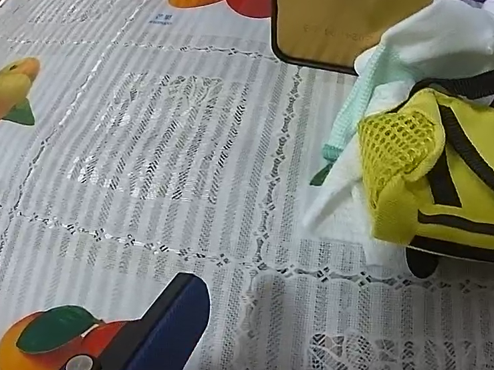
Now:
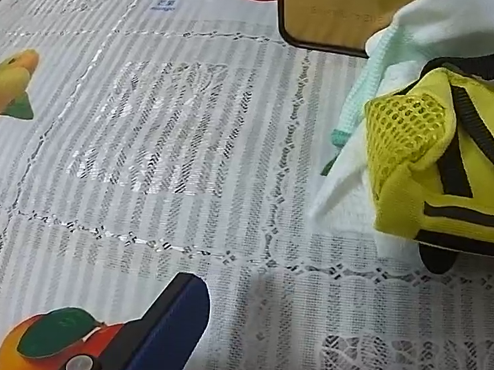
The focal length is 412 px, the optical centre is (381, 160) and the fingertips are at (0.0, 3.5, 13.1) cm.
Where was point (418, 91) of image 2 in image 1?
[409, 109]
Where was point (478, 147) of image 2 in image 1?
[464, 161]
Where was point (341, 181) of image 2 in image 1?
[335, 193]
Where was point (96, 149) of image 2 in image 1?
[96, 155]
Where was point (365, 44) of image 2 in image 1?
[354, 62]
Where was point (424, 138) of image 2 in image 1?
[417, 151]
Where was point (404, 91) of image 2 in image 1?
[395, 109]
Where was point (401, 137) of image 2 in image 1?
[395, 151]
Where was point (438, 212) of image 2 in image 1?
[431, 220]
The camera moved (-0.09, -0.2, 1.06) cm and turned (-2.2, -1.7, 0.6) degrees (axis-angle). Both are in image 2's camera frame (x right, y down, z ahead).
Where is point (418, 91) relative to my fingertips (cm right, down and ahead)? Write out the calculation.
In image 1: (409, 109)
Lens distortion: small
With the camera's turn undone = (409, 109) rotated by (2.2, 1.7, -0.6) degrees = (421, 92)
Disparity in x = 421 − 418 = 3 px, too small to triangulate
Depth ≈ 14.6 cm
Right of the camera = (x − centre x) × depth ÷ focal length = (418 − 381) × 14.6 ÷ 412 = 1.3 cm
Down from the camera = (y − centre y) × depth ÷ focal length = (91 − 160) × 14.6 ÷ 412 = -2.4 cm
From the fingertips = (right, down, depth) − fingertips = (1.3, -2.4, 14.6) − (0.0, 3.5, 13.1) = (1.3, -5.9, 1.5) cm
Between the fingers? no
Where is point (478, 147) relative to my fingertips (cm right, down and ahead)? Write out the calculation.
In image 1: (464, 161)
Lens distortion: small
With the camera's turn undone = (464, 161) rotated by (2.2, 1.7, -0.6) degrees = (477, 144)
Disparity in y = 144 − 147 = -3 px, too small to triangulate
Depth ≈ 15.1 cm
Right of the camera = (x − centre x) × depth ÷ focal length = (478 − 381) × 15.1 ÷ 412 = 3.6 cm
Down from the camera = (y − centre y) × depth ÷ focal length = (147 − 160) × 15.1 ÷ 412 = -0.5 cm
From the fingertips = (right, down, depth) − fingertips = (3.6, -0.5, 15.1) − (0.0, 3.5, 13.1) = (3.6, -4.0, 2.0) cm
Between the fingers? no
